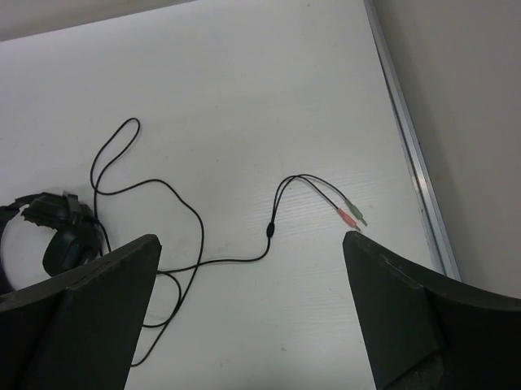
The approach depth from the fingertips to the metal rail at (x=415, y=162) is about 11 inches.
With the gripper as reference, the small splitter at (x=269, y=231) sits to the right.
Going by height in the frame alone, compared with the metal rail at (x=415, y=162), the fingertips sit lower.
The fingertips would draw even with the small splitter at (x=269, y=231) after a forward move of 7 inches.
